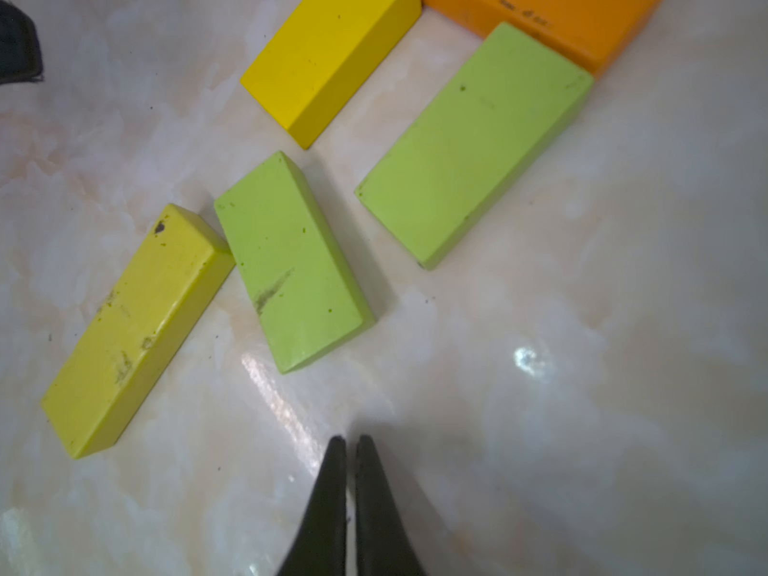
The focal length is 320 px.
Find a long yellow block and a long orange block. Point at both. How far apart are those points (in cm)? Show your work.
Long yellow block: at (182, 262), depth ≈ 11.2 cm
Long orange block: at (585, 29), depth ≈ 8.2 cm
Difference in the image plane ≈ 13.1 cm
Depth difference = 11.2 - 8.2 = 3.0 cm
Total distance = √(difference in the image plane² + depth difference²) = √(13.1² + 3.0²) = 13.4 cm
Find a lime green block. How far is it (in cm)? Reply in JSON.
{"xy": [511, 99], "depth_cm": 8.5}
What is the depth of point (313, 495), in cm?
7.2
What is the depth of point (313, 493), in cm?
7.3
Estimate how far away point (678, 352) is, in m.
0.079
